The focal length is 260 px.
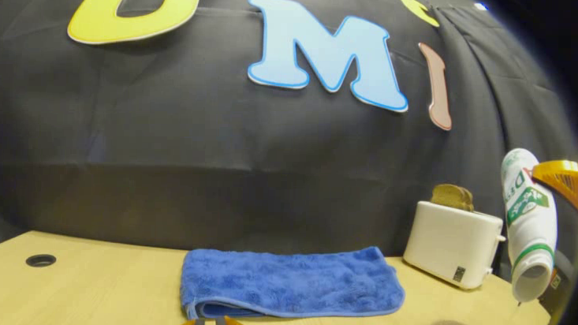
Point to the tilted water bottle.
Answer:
(526, 226)

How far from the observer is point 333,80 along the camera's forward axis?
1.849 ft

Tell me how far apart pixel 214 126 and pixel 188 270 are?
1.018 feet

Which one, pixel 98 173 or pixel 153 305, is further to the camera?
pixel 98 173

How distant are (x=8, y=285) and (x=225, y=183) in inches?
17.58

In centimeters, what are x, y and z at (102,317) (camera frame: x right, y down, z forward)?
(-19.9, 19.4, 17.6)

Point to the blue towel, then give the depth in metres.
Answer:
[289, 283], 0.335 metres

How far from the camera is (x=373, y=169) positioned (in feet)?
1.940

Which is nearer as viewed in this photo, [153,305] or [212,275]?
[153,305]

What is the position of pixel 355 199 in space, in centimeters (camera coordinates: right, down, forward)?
(15.8, 9.0, 58.0)

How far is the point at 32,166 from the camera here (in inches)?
13.74

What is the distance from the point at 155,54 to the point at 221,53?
14.1 cm

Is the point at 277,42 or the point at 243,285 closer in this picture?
the point at 243,285

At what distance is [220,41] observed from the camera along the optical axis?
1.634 ft

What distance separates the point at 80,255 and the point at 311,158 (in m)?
0.514

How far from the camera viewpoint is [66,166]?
386mm

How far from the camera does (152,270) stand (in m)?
0.339

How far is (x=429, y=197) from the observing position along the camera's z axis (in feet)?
2.156

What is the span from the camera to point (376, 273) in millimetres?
406
